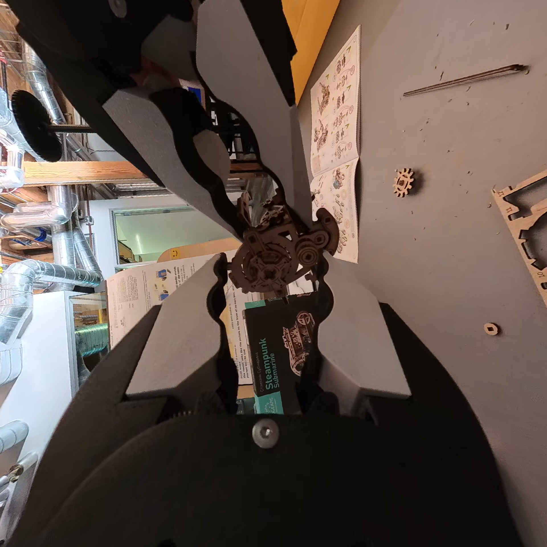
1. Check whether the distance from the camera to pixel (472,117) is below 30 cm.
Yep
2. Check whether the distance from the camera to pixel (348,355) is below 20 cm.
Yep
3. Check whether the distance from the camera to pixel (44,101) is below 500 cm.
Yep
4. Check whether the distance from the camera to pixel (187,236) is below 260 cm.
Nope
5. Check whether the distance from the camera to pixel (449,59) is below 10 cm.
Nope
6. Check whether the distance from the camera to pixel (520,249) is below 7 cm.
Nope
